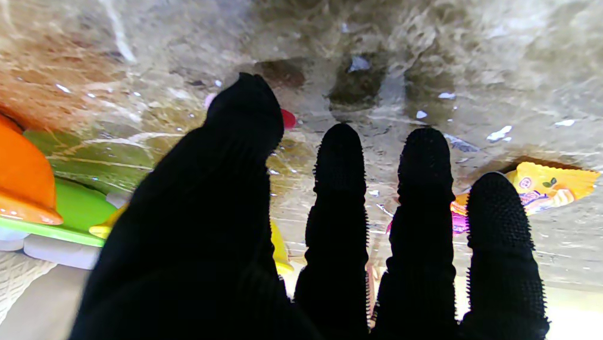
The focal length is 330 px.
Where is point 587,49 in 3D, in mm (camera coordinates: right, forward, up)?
(73, 78, 31)

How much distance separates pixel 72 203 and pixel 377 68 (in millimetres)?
314

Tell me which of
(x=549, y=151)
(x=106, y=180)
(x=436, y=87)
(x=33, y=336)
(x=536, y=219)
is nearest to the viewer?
(x=436, y=87)

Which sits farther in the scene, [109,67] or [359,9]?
[109,67]

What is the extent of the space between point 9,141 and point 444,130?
0.218 m

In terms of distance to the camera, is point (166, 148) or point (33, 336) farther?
point (33, 336)

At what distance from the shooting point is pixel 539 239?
0.231 m

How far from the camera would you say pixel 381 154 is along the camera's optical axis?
15.0 cm

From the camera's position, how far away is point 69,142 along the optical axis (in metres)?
0.213

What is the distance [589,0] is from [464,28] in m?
0.026

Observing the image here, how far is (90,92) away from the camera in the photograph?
0.147 meters

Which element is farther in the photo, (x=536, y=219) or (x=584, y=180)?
(x=536, y=219)

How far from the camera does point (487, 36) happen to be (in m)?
0.080

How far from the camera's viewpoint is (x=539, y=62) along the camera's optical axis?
0.277ft

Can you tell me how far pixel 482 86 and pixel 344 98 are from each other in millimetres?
44

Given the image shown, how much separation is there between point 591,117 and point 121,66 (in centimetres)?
16.4

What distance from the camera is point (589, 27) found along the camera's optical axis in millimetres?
72

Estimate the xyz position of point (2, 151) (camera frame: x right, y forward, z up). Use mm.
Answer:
(-153, 171, 10)

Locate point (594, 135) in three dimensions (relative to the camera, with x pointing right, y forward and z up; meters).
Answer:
(0.102, 0.108, 0.012)

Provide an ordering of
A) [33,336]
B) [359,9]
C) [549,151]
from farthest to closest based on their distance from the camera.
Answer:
[33,336] → [549,151] → [359,9]

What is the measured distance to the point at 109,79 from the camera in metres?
0.133

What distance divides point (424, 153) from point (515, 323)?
0.181 ft

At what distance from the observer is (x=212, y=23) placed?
94 mm
